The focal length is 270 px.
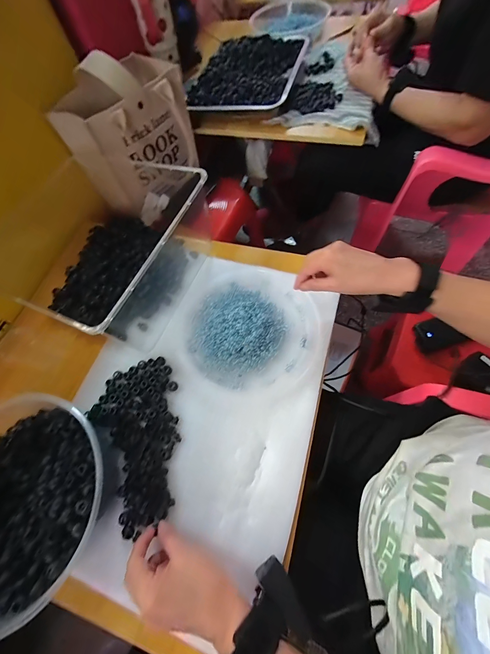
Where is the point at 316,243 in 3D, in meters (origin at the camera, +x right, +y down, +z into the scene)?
(0.331, -0.383, 1.255)

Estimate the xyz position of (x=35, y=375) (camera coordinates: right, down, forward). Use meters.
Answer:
(-0.381, 0.088, 0.497)

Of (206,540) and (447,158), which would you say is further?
(447,158)

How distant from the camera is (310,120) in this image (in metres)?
0.654

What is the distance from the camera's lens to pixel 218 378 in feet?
1.492

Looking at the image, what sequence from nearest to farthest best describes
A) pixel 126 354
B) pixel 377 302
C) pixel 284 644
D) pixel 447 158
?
1. pixel 284 644
2. pixel 377 302
3. pixel 126 354
4. pixel 447 158

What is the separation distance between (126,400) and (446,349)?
704 mm

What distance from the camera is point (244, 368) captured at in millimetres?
455

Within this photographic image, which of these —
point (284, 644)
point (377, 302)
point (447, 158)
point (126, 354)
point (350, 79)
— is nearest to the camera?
point (284, 644)

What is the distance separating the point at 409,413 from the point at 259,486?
0.832ft

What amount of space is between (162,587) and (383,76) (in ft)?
3.291

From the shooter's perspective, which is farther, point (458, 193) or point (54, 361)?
point (458, 193)

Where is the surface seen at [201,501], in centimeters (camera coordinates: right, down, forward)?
(-6.2, 24.5, 38.4)

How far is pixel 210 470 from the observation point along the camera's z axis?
401mm

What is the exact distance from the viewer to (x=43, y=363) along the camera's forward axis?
0.510 m

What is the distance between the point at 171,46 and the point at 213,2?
0.525 metres

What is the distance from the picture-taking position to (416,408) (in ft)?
1.399

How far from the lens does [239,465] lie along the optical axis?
15.87 inches

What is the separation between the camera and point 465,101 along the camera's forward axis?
0.517 m

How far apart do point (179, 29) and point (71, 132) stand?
0.515m

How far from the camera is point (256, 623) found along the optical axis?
29.9cm

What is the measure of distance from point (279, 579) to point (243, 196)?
0.764m

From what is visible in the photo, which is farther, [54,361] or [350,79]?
[350,79]
